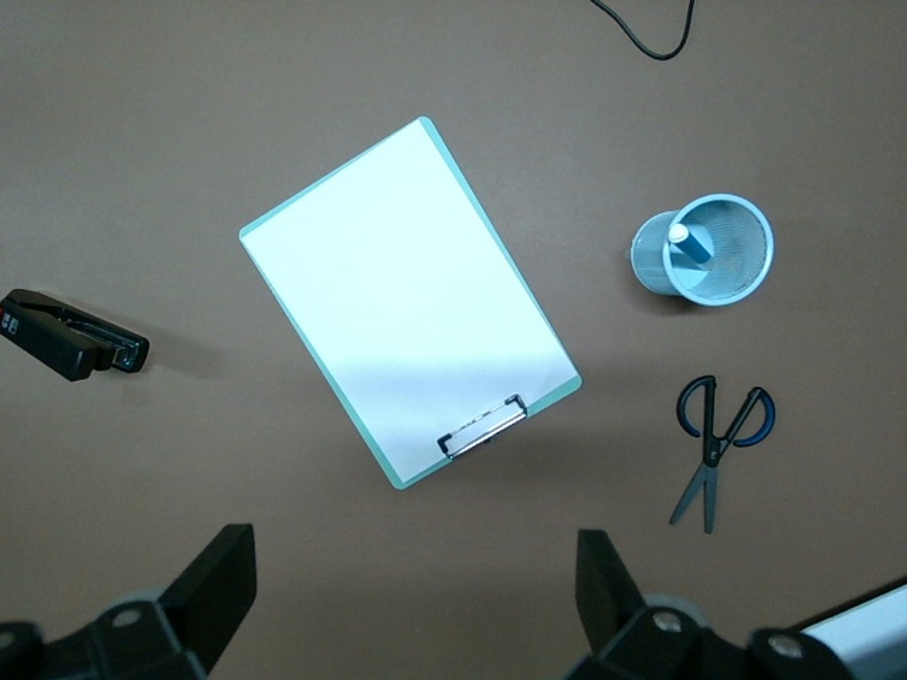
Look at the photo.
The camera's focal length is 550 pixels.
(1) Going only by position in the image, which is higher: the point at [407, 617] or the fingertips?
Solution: the fingertips
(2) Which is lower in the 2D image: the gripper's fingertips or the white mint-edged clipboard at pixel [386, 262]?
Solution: the gripper's fingertips
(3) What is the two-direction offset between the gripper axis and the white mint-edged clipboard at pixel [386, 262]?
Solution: 5.5 centimetres to the left / 9.4 centimetres up
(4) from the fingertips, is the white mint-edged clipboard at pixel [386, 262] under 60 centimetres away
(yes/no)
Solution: yes
